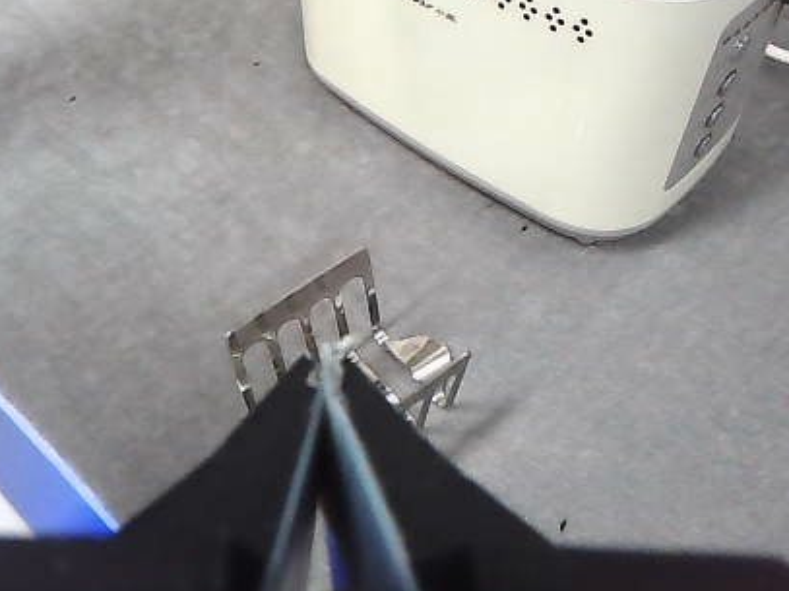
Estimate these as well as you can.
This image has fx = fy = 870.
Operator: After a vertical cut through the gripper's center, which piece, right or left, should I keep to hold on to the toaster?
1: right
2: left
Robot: 1
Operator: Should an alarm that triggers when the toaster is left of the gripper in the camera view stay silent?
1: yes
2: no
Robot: 1
